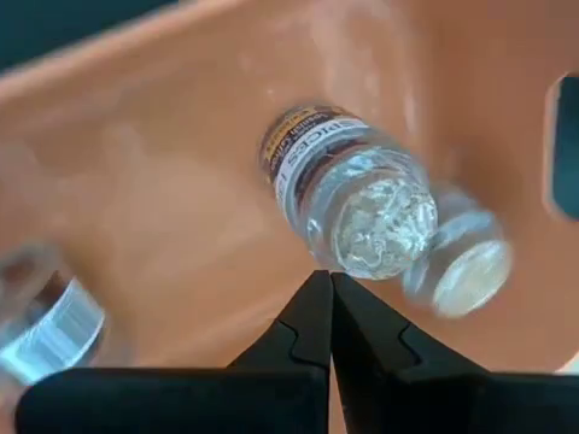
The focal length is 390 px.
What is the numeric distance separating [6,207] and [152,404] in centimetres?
12.1

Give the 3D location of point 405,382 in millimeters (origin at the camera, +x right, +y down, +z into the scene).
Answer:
(16, 23, 53)

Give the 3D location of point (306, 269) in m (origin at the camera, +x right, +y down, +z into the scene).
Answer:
(0.008, 0.023, 0.174)

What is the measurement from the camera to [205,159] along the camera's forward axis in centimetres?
13.8

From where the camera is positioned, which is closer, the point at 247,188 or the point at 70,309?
the point at 70,309

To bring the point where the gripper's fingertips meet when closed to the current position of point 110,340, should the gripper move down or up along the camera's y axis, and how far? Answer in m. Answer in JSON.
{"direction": "down", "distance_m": 0.030}

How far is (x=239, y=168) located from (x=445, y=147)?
8.5 cm

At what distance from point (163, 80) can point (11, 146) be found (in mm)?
49

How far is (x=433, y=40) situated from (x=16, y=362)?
0.560 feet

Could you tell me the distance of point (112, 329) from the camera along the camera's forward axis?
15.7 cm

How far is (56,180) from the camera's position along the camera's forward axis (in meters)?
0.126

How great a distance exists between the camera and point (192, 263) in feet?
0.513

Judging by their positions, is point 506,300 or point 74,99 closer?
point 74,99

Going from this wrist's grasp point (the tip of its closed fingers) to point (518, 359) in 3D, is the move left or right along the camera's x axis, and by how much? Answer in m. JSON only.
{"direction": "right", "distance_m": 0.069}

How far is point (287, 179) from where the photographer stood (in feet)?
0.409

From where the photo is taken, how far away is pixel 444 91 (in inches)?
5.79

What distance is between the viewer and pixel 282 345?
6.4 centimetres

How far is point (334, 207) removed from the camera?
11.2cm

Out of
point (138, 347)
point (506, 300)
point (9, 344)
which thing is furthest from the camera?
point (138, 347)

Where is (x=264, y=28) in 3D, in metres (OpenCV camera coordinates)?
(-0.008, -0.059, 0.123)

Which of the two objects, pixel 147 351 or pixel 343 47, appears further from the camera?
pixel 147 351

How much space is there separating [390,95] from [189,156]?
0.254 feet

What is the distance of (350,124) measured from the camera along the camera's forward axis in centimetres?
12.5

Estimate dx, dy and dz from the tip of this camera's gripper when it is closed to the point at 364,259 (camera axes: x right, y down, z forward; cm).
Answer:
(1.0, -0.6, 0.5)

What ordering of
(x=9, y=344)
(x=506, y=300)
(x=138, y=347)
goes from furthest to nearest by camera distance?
(x=138, y=347)
(x=506, y=300)
(x=9, y=344)

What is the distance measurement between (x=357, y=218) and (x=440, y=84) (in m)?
0.073

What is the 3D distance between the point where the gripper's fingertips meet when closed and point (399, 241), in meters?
0.024
